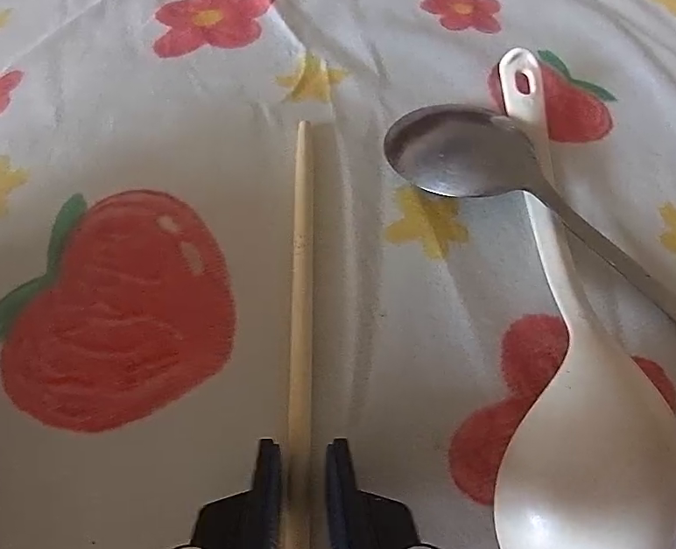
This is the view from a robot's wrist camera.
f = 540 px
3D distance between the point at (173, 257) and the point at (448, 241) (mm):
81
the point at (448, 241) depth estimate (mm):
156
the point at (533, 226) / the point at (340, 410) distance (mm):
81
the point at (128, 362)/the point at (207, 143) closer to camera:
point at (128, 362)
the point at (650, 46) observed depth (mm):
206
